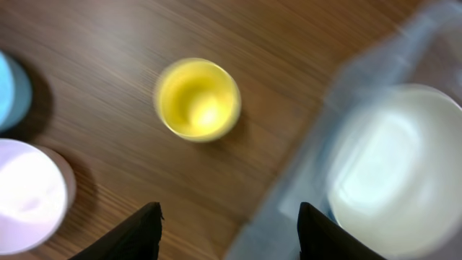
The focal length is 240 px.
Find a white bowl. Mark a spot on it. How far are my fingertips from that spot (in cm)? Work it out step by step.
Where the fingertips would meet: at (229, 213), depth ≈ 9.5 cm
White bowl: at (37, 181), depth ≈ 28.2 cm
Ahead = object depth - fingertip depth = 28.2 - 9.5 = 18.7 cm
Right of the fingertips ≈ -23.4 cm
Down from the fingertips ≈ 2.8 cm
Distance = sqrt(ahead^2 + right^2 + down^2) = sqrt(18.7^2 + (-23.4)^2 + 2.8^2) = 30.1 cm
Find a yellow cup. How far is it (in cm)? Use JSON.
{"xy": [196, 93], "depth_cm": 30.5}
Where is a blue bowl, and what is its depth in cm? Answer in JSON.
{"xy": [15, 82], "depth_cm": 24.4}
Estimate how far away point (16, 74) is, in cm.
24.7
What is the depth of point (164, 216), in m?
0.306
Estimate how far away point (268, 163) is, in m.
0.323
